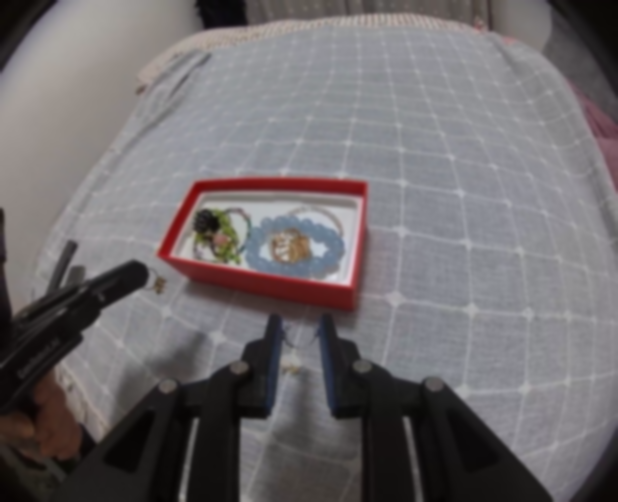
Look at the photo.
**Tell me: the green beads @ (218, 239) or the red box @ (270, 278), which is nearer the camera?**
the red box

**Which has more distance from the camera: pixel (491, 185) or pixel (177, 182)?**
pixel (177, 182)

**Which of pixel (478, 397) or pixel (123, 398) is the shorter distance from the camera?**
pixel (478, 397)

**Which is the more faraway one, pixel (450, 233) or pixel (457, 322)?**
pixel (450, 233)

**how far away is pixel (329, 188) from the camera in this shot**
19.6 cm

